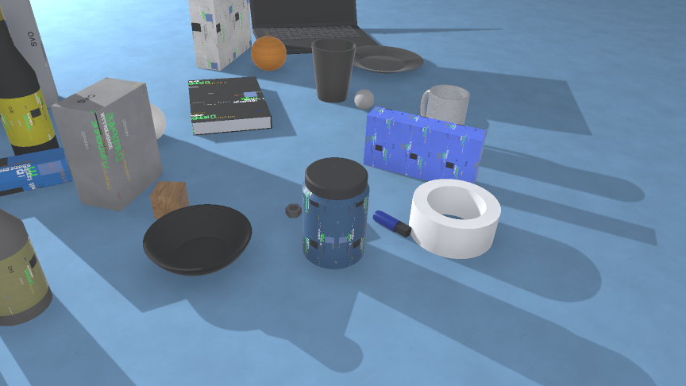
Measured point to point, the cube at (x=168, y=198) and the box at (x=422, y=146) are 0.369 m apart.
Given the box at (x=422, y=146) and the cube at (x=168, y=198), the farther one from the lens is the box.
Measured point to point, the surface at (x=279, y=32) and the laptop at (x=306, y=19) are 0.116 m apart.
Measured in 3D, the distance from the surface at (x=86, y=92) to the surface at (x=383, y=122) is 0.408 m.
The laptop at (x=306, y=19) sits 1.414 m from the camera.
